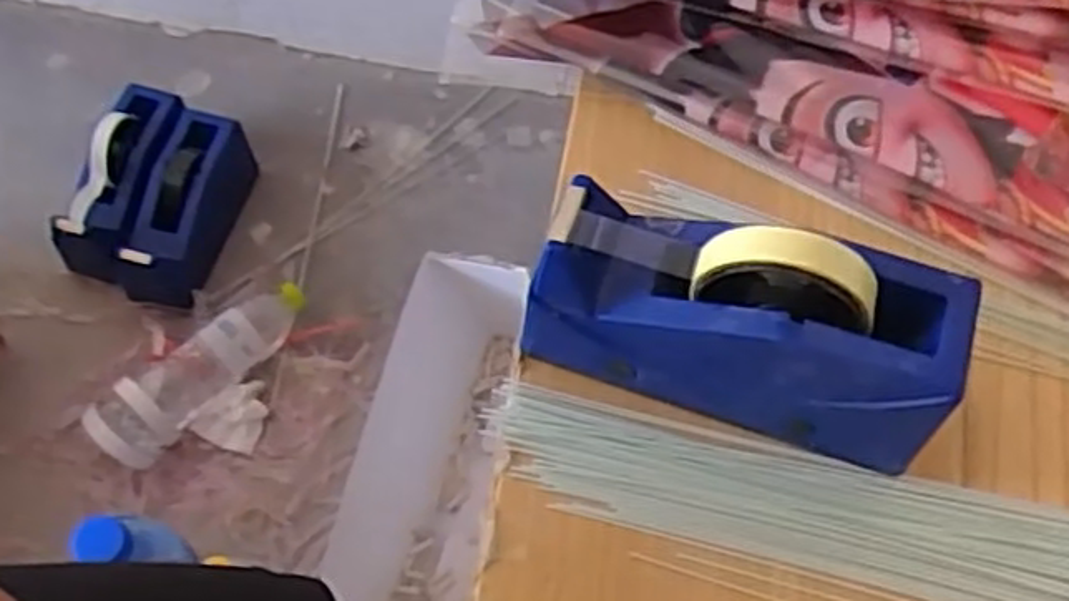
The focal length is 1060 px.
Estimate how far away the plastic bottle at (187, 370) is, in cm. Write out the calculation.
Edges: (105, 452), (280, 294)
True size ≈ 24.6 cm
Size in pixels = √((280 - 105)² + (452 - 294)²) = 236 px
Depth = focal length · true size / size in pixels = 1060 · 24.6 / 236 = 110.5 cm
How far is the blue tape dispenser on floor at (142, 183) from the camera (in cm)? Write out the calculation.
Edges: (218, 115), (129, 298)
True size ≈ 22.6 cm
Size in pixels = √((218 - 129)² + (298 - 115)²) = 203 px
Depth = focal length · true size / size in pixels = 1060 · 22.6 / 203 = 118.0 cm
